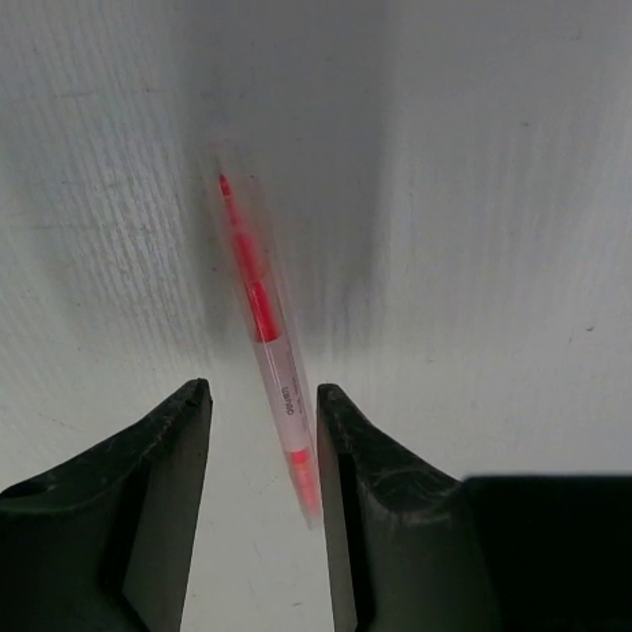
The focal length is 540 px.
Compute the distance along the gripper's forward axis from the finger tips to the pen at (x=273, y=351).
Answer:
0.009 meters
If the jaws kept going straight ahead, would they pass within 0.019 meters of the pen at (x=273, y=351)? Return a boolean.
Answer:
true
